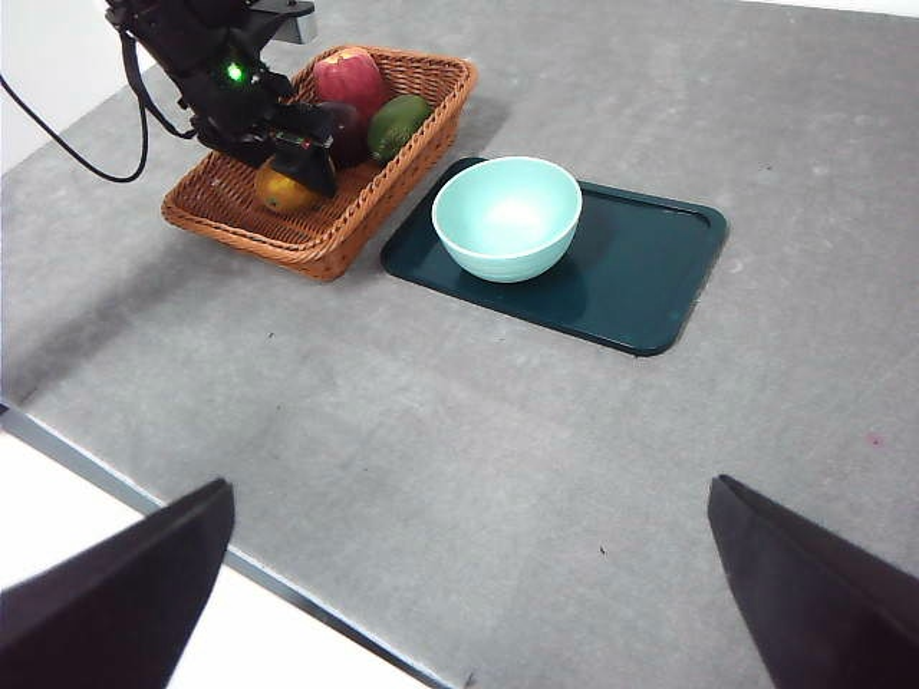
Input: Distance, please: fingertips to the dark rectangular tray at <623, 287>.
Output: Approximately 42.0 centimetres
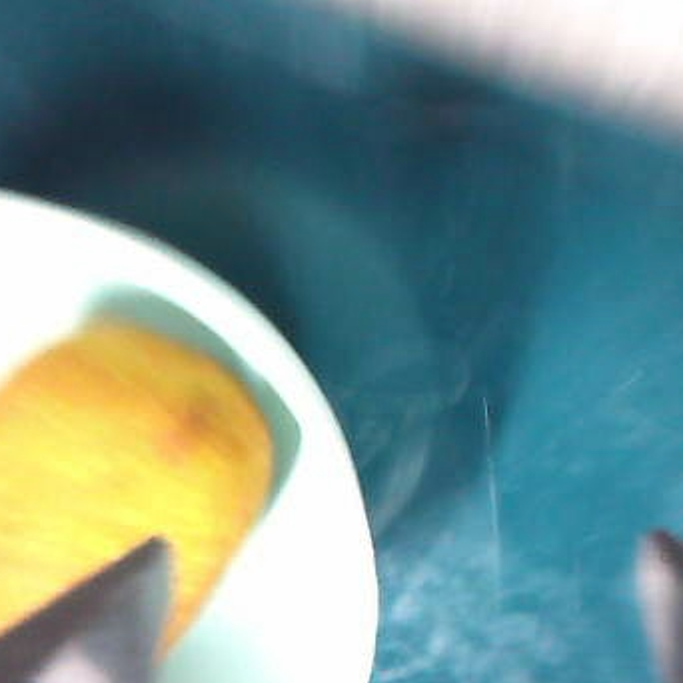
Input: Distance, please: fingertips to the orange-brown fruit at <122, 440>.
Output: Approximately 5.8 centimetres
